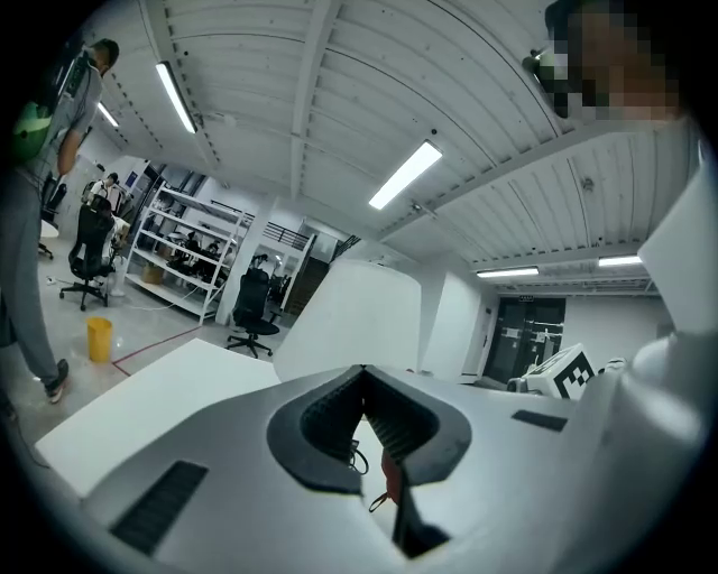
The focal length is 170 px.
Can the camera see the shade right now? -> Yes
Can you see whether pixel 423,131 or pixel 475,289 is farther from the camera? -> Pixel 475,289 is the more distant one.
